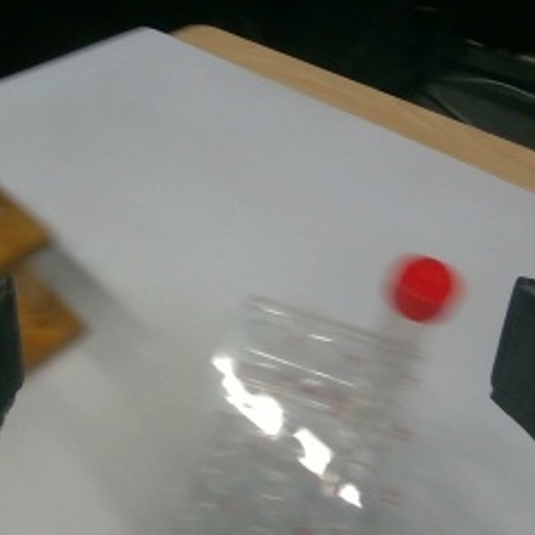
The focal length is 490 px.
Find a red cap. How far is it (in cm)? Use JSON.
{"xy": [424, 281], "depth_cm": 15.5}
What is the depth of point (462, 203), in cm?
37.9
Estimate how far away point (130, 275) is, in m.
0.333
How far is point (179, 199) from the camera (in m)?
0.388
